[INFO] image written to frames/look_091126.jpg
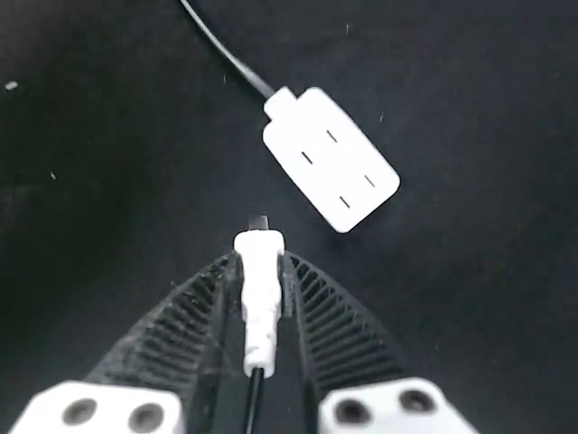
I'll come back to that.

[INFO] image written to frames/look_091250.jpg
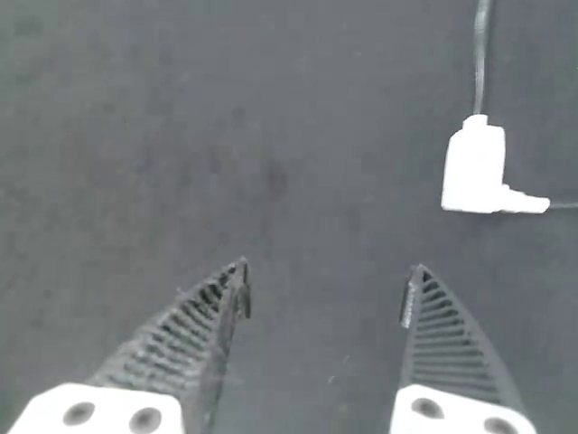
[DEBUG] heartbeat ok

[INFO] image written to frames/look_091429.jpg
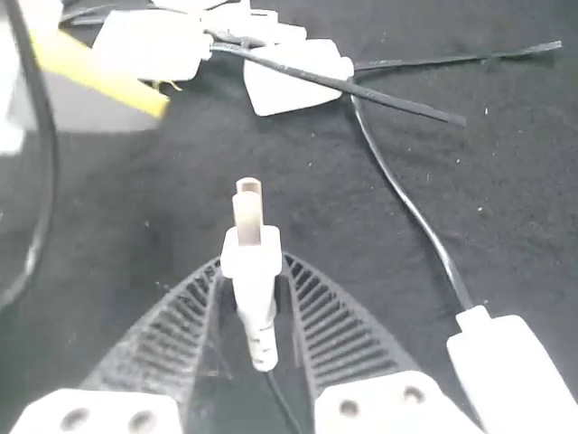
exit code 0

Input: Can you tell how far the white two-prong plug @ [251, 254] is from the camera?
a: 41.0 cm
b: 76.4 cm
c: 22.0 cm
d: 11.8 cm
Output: d
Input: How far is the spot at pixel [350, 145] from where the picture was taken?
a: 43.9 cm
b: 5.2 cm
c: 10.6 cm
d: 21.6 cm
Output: d
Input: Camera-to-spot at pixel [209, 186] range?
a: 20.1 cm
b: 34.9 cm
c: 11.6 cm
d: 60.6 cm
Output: a
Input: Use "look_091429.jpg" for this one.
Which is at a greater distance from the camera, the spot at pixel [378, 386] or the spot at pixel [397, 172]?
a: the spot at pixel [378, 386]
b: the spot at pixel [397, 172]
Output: b
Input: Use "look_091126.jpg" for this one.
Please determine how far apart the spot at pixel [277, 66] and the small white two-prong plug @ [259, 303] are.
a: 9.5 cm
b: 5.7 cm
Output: a
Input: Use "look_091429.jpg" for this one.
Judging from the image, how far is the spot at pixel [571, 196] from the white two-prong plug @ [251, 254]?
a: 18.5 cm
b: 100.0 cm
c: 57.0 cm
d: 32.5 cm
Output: a
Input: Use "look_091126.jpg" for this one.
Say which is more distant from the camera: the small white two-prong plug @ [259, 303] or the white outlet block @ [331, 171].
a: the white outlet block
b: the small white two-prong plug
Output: a
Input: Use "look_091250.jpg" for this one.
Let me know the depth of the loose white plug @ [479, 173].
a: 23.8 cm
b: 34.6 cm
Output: a
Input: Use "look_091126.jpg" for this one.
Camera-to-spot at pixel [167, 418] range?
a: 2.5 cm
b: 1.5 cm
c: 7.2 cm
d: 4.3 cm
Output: c
